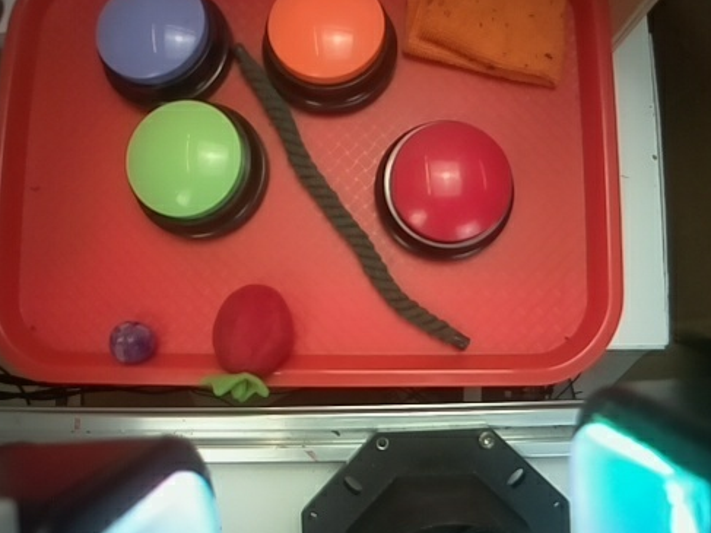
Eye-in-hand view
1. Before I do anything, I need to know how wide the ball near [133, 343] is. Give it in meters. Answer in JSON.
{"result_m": 0.025}
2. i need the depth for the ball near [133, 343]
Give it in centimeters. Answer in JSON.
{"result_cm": 28.1}
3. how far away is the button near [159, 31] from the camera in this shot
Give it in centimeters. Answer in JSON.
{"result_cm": 28.6}
